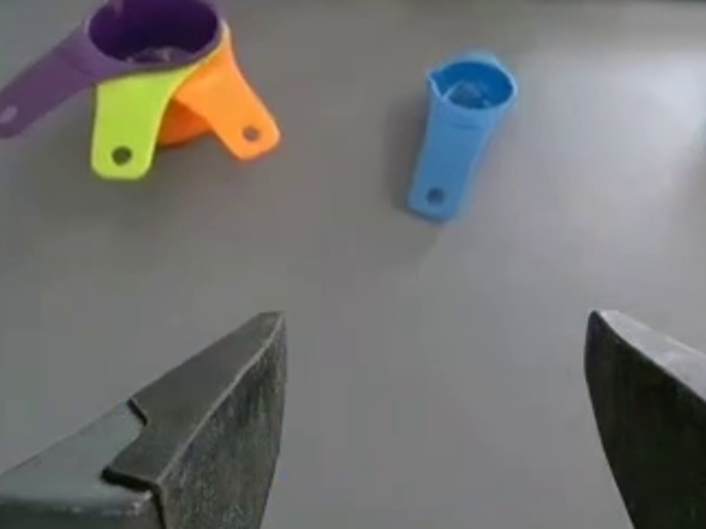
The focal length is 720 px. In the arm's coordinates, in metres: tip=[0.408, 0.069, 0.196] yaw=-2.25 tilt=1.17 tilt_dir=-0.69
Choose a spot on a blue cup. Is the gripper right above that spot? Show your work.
Blue cup: at (453, 116)
Where the gripper would land: below the picture
Gap right in the picture ≈ 0.031 m
Gap up in the picture ≈ 0.285 m
Picture right, in the arm's axes = (cos(yaw), sin(yaw)) = (cos(-2.25), sin(-2.25)) = (-0.628, -0.778)
Picture up, in the arm's axes = (-sin(yaw), cos(yaw)) = (0.778, -0.628)
Move = gap right × picture right + gap up × picture up = 0.031 × (-0.628, -0.778) + 0.285 × (0.778, -0.628) = (0.202, -0.203) m
Goal = tip + move = (0.408, 0.069) + (0.202, -0.203) = (0.610, -0.134) m
Distance to move = √(0.202² + (-0.203)²) = 0.286 m
Lined up (within 0.02 m)? 0.286 ≥ 0.02, so no
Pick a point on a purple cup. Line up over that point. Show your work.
Purple cup: at (140, 38)
Where the gripper would land: below the picture
Gap right in the picture ≈ -0.155 m
Gap up in the picture ≈ 0.318 m
Picture right, in the arm's axes = (cos(yaw), sin(yaw)) = (cos(-2.25), sin(-2.25)) = (-0.628, -0.778)
Picture up, in the arm's axes = (-sin(yaw), cos(yaw)) = (0.778, -0.628)
Move = gap right × picture right + gap up × picture up = -0.155 × (-0.628, -0.778) + 0.318 × (0.778, -0.628) = (0.345, -0.079) m
Goal = tip + move = (0.408, 0.069) + (0.345, -0.079) = (0.753, -0.010) m
Distance to move = √(0.345² + (-0.079)²) = 0.354 m
Already lined up (within 0.02 m)? 0.354 ≥ 0.02, so no
